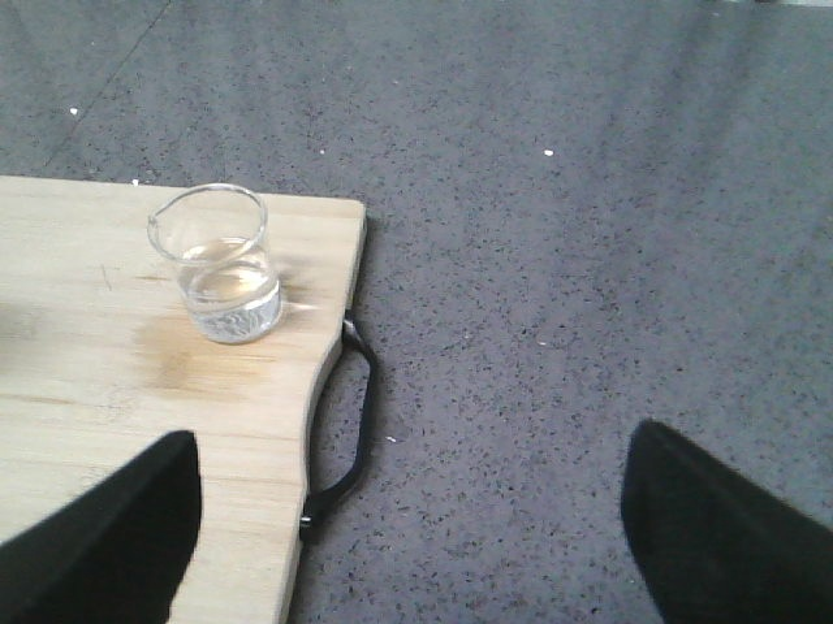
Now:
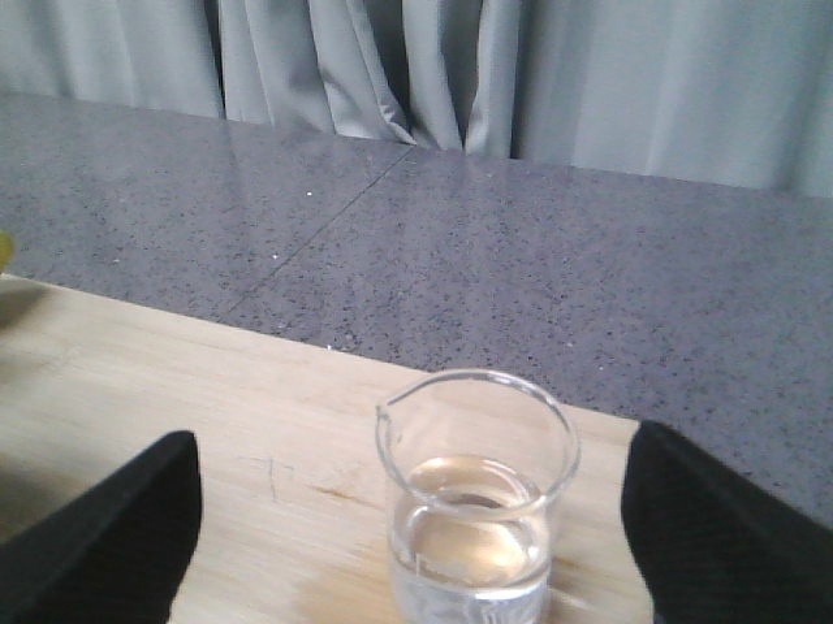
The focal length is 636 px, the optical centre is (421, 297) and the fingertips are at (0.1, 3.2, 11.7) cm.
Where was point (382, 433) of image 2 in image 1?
[152, 233]
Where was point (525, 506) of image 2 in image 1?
[240, 251]
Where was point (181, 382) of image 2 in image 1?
[21, 226]
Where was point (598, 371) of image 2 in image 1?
[340, 168]
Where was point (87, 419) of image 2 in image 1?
out of view
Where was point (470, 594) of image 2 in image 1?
[235, 309]
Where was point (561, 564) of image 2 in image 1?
[294, 289]
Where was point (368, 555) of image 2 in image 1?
[178, 307]
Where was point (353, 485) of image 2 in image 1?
[162, 271]
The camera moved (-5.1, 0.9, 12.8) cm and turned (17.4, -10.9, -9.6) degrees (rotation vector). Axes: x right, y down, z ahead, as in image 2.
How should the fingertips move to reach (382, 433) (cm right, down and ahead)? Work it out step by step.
Match in image 1: (152, 233)
Lens distortion: small
Corrected for the turn = (152, 233) rotated by (-17.4, 10.9, 9.6) degrees = (282, 394)
Shift in x = 282 - 382 = -100 px
Pixels from centre = 282 - 421 = -139 px
Depth = (focal length * move right - pixels from centre * move ahead) / shift = (636 * (-5.1) - (-139) * 12.8) / (-100) = (-3243.6 - (-1779.2)) / (-100) = -1464.4 / (-100) = 14.6 cm
Right of the camera = (x - centre x) * depth / focal length = (382 - 421) * 14.6 / 636 = -0.9 cm
Down from the camera = (y - centre y) * depth / focal length = (433 - 297) * 14.6 / 636 = 3.1 cm
From the fingertips = (right, down, depth) - fingertips = (-0.9, 3.1, 14.6) - (0.1, 3.2, 11.7) = (-1.0, -0.1, 2.9) cm
If I closed now, would that point be between the fingertips? no
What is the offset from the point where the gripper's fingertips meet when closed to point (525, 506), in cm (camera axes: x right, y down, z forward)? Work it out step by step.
Match in image 1: (240, 251)
Lens distortion: small
Corrected for the turn = (240, 251) rotated by (-17.4, 10.9, 9.6) degrees = (358, 425)
Shift in x = 358 - 525 = -167 px
Pixels from centre = 358 - 421 = -63 px
Depth = (focal length * move right - pixels from centre * move ahead) / shift = (636 * (-5.1) - (-63) * 12.8) / (-167) = (-3243.6 - (-806.4)) / (-167) = -2437.2 / (-167) = 14.6 cm
Right of the camera = (x - centre x) * depth / focal length = (525 - 421) * 14.6 / 636 = 2.4 cm
Down from the camera = (y - centre y) * depth / focal length = (506 - 297) * 14.6 / 636 = 4.8 cm
From the fingertips = (right, down, depth) - fingertips = (2.4, 4.8, 14.6) - (0.1, 3.2, 11.7) = (2.3, 1.6, 2.9) cm
If I closed now, would that point be between the fingertips? no
